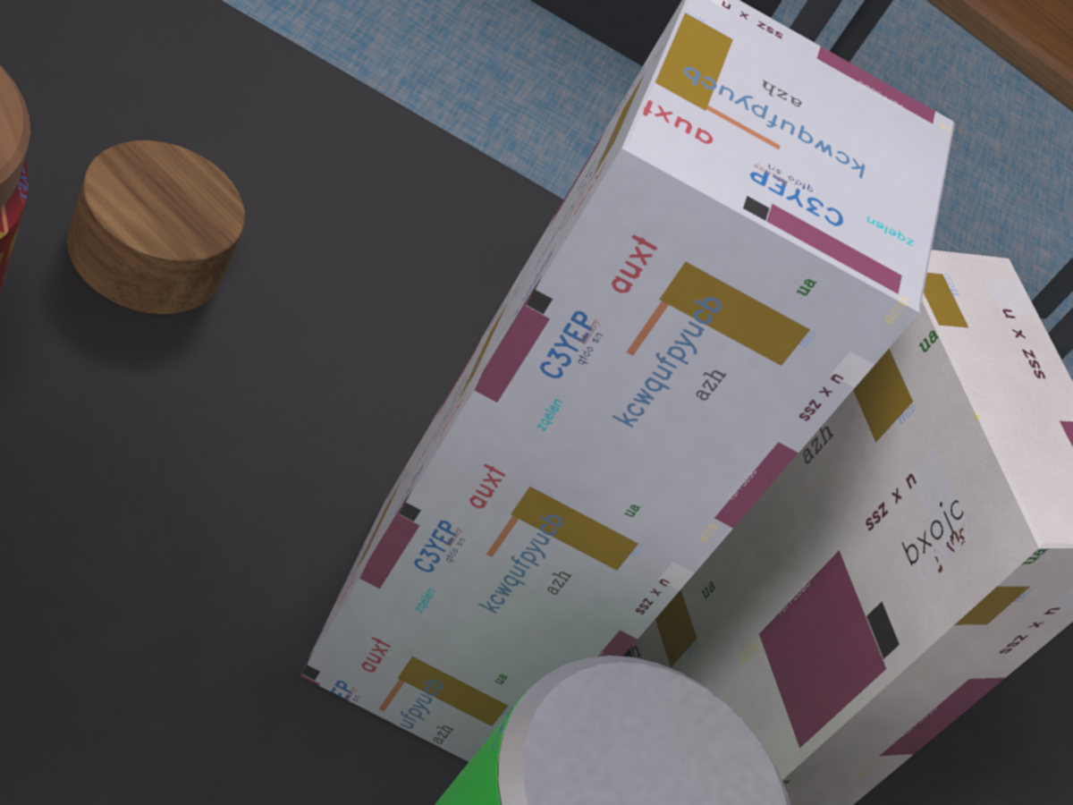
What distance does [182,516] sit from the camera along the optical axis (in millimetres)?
512

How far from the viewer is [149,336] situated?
21.59 inches

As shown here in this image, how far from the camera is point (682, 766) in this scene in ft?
1.280

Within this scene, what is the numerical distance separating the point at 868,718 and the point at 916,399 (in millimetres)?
86

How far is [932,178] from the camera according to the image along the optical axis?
0.380 m

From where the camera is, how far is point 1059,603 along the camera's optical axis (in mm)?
419

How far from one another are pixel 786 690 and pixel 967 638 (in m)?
0.066

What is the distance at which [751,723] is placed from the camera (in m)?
0.487

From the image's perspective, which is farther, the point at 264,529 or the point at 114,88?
the point at 114,88

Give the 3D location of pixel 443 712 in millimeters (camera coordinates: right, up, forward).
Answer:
(-26, -87, 486)

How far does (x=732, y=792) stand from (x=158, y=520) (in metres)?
0.202

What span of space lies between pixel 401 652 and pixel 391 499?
0.180 ft

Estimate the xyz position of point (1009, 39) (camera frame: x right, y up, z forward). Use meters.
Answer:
(0.422, 0.323, 1.538)

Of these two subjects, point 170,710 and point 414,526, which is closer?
point 414,526

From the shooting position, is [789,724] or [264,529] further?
[264,529]

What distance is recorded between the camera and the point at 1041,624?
42.8 cm

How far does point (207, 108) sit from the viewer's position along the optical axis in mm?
624
